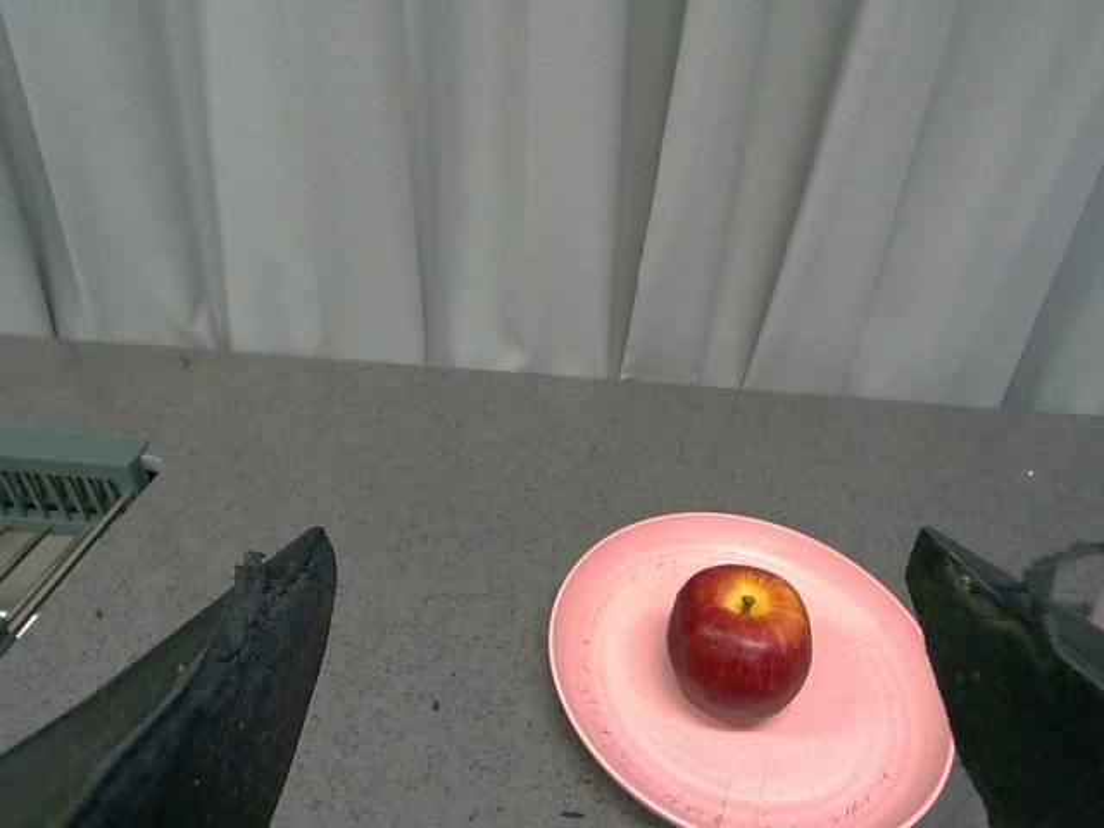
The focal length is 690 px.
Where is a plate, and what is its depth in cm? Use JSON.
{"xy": [859, 749], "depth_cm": 37.2}
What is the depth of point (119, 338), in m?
0.726
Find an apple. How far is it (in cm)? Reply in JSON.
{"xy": [737, 625], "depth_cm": 35.4}
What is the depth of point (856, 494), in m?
0.578
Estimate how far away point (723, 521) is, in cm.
49.3
